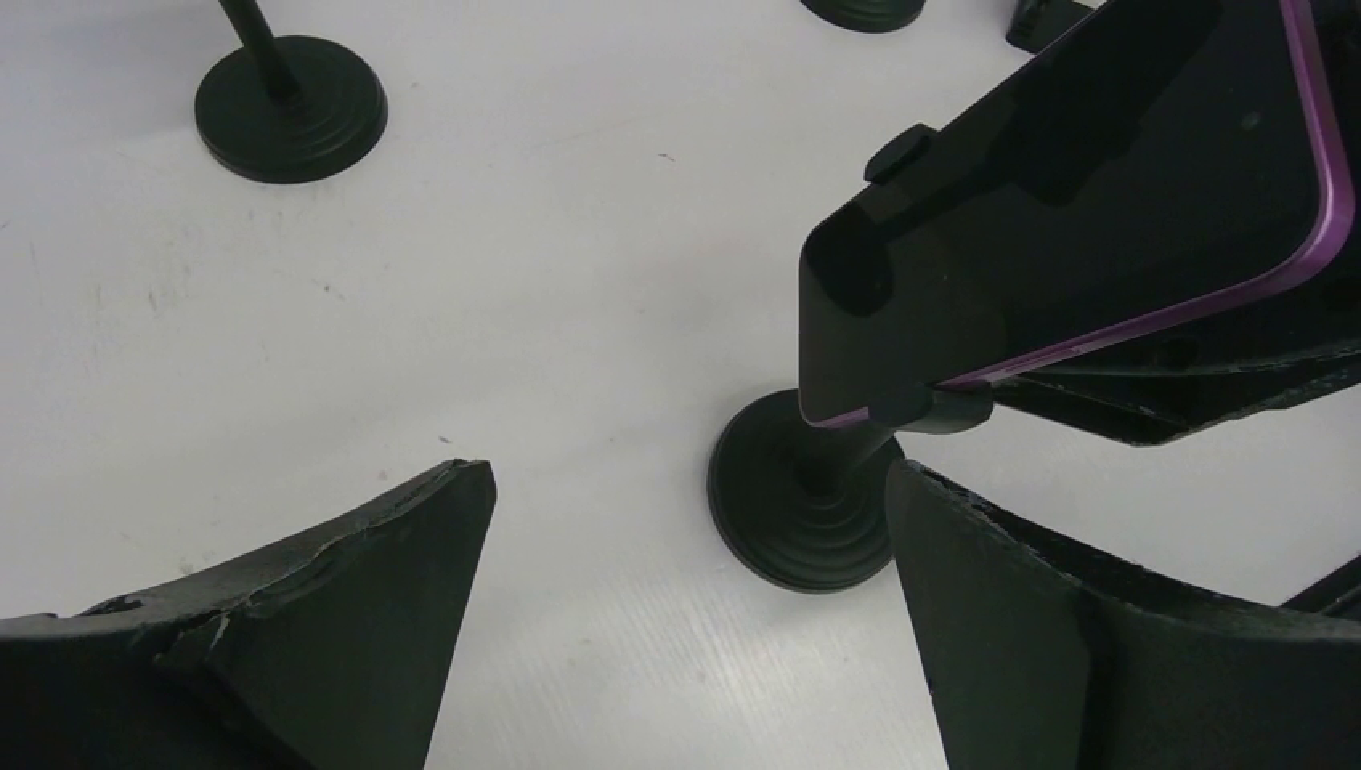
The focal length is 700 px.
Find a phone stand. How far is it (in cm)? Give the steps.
Position in the image: (291, 103)
Opposite edges: (210, 69), (368, 150)
Size in the image = sqrt((368 - 210)^2 + (150 - 69)^2) = 178 px
Physical size: about 10.1 cm
Distance = focal length * physical size / size in the image = 700 * 10.1 / 178 = 39.7 cm
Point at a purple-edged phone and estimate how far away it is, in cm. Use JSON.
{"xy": [1127, 199], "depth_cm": 12.0}
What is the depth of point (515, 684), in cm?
30.2
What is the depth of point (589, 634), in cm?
31.3
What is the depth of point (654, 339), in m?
0.374
